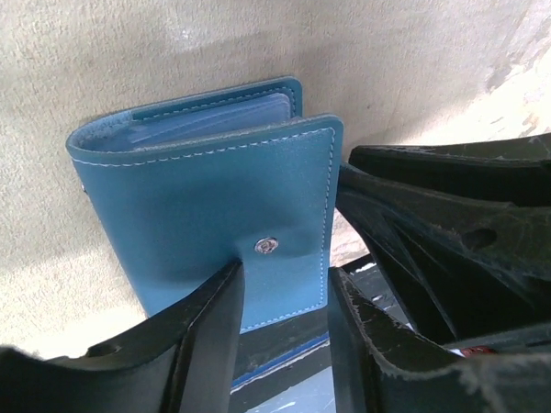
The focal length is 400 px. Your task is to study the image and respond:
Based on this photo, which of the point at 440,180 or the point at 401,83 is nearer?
the point at 440,180

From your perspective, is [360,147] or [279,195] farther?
[360,147]

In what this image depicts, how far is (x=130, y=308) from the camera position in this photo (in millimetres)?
178

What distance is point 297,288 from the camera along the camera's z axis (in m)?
0.168

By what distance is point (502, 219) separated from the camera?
0.099 metres

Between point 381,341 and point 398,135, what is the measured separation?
130 millimetres

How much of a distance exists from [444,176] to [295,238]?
5.9 centimetres

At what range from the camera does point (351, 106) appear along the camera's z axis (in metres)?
0.161

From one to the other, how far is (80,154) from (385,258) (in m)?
0.112

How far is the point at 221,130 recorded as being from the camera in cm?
13.1

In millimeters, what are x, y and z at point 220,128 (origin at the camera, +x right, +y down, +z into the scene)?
(-18, -25, 131)

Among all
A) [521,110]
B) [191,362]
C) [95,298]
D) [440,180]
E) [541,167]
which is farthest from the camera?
[521,110]

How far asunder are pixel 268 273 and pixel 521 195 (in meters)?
0.093

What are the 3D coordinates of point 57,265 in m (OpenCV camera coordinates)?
(-0.078, 0.021, 0.146)

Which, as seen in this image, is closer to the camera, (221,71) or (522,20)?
(221,71)

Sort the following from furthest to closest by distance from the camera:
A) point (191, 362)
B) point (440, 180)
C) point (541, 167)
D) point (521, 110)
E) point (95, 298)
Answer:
point (521, 110) → point (95, 298) → point (440, 180) → point (541, 167) → point (191, 362)

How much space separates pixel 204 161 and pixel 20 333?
111 millimetres

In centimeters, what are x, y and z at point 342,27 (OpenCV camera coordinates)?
(2.4, -6.3, 13.6)

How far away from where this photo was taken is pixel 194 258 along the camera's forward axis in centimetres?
13.8

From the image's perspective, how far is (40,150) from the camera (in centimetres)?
11.8

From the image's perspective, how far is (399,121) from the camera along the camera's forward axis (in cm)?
18.1

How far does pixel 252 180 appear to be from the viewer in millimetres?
121
